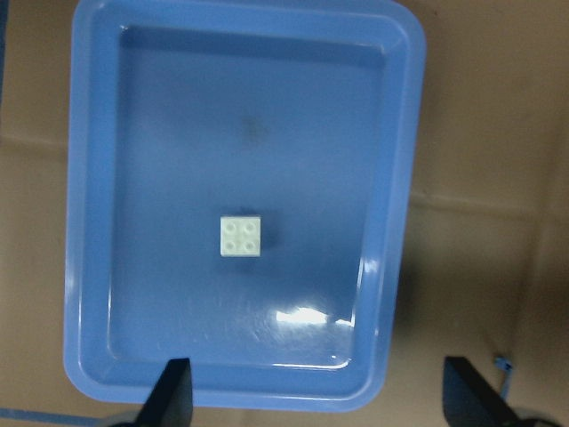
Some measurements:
The estimated distance from the surface at x=24, y=317 to the surface at x=417, y=230 is 36.1 cm.
The estimated depth of the surface at x=117, y=381 from the camera is 34.9 cm.
The range from the camera to the surface at x=156, y=107 is 34.6 cm.
Relative to the camera, the surface at x=299, y=288 sits at a depth of 37.5 cm.
The 3D distance between the surface at x=223, y=339 and the surface at x=156, y=107 comes to 21.3 cm.
Between the surface at x=390, y=124 and the surface at x=299, y=288, the distance is 16.5 cm.
Measured from the camera, the surface at x=390, y=124 is 34.7 cm away.
